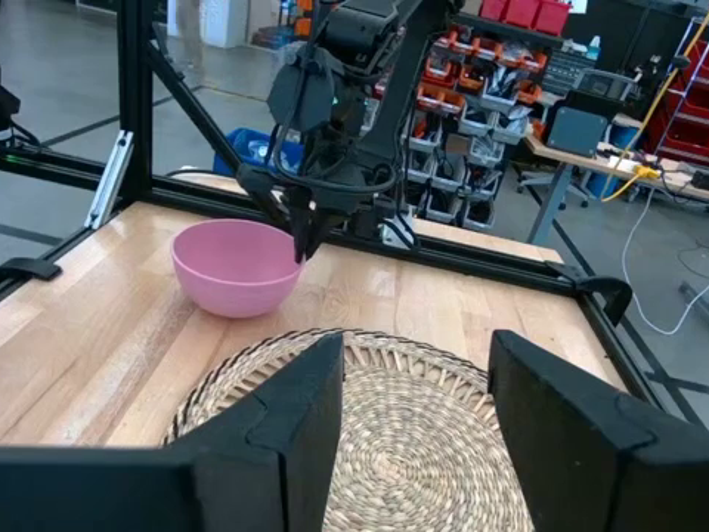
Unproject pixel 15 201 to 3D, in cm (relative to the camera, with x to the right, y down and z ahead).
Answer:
(-167.2, -31.7, 238.4)

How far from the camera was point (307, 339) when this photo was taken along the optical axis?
0.540 m

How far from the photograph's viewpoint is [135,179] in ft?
2.417

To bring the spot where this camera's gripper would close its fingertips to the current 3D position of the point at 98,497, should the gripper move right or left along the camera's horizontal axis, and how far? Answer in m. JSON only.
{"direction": "left", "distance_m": 0.033}

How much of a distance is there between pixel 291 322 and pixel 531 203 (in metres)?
3.347

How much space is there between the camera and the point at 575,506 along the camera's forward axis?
7.0 centimetres

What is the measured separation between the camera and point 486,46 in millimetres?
2058

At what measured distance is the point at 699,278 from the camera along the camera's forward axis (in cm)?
321.1

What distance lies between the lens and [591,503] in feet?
0.214

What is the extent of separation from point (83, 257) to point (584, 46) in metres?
3.876

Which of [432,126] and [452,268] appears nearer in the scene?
[452,268]

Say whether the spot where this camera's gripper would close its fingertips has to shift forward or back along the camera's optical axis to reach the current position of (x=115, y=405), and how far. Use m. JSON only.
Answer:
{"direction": "forward", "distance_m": 0.310}

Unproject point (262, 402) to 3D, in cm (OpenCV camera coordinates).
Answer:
(-1.4, 2.0, 7.1)

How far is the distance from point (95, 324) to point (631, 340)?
2.528 metres

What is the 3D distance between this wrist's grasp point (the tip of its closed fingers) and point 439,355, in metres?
0.462

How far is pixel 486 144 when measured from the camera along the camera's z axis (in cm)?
217.5

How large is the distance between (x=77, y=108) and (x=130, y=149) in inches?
122.52

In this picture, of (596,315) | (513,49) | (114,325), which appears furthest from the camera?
(513,49)

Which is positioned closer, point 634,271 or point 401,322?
point 401,322

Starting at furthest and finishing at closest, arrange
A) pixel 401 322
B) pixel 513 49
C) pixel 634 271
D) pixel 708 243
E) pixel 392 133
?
pixel 708 243 > pixel 634 271 > pixel 513 49 > pixel 401 322 > pixel 392 133

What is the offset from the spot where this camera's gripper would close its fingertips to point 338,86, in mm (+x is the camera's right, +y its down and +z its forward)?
(-28, -190, 346)

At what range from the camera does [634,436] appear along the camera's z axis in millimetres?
60

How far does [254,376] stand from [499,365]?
0.412m

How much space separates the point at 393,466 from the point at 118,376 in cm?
26.6

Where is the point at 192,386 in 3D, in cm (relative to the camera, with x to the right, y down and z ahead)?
(-15.3, 11.4, 45.5)

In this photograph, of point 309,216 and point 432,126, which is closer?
point 309,216

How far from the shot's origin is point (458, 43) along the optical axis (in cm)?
206.0
